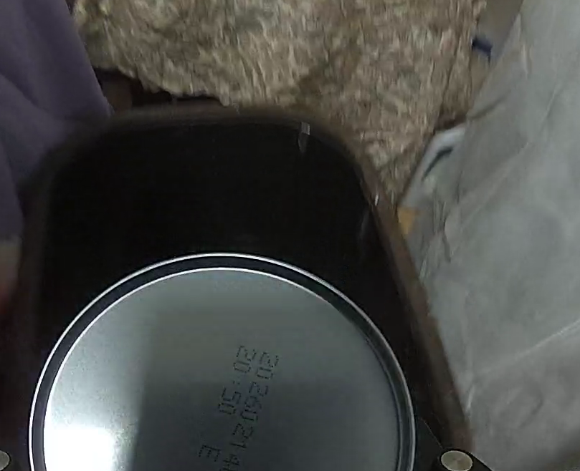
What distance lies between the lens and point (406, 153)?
70.8 cm

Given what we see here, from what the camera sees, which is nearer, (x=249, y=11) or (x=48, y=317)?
(x=48, y=317)

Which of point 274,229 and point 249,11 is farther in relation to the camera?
point 249,11

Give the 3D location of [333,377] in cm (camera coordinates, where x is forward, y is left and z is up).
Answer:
(8.6, -0.9, -2.9)

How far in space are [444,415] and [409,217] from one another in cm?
64.6

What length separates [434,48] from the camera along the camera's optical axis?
0.580 meters

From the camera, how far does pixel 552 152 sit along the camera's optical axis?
28.9 centimetres

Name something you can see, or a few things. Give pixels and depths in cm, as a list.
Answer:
- dark trash bin [203, 200]: 33.6 cm
- can [217, 429]: 7.8 cm

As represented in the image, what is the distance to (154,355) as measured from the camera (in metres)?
0.082

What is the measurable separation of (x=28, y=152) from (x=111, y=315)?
200 millimetres

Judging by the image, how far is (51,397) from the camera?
75mm

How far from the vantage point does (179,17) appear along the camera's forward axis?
551mm

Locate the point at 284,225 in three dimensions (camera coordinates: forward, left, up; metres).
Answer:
(0.352, 0.004, 0.008)

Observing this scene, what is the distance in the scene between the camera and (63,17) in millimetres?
227

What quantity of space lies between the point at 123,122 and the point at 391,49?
1.488 feet

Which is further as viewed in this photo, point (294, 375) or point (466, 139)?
point (466, 139)

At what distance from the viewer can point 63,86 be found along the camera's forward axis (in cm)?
25.3

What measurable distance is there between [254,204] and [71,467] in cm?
28.4
